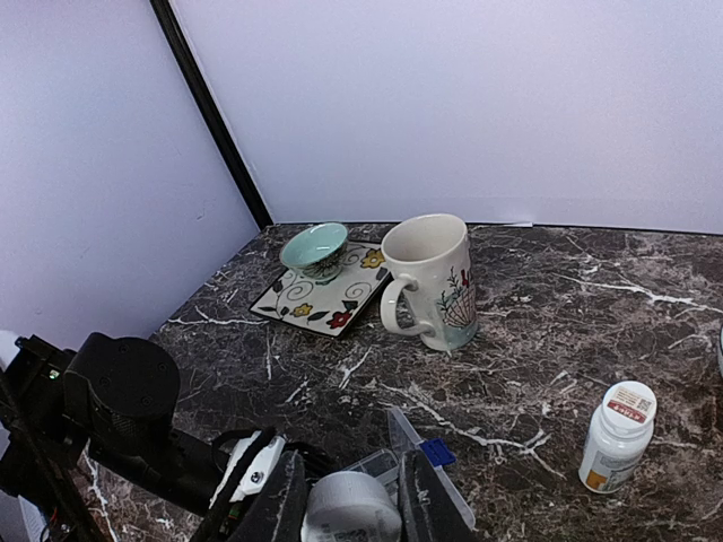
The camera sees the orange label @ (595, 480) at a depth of 23 cm.
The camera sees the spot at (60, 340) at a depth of 60 cm.
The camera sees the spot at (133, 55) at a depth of 67 cm.
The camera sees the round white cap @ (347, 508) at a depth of 8 cm.
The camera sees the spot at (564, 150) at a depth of 50 cm.
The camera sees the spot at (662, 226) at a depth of 46 cm.
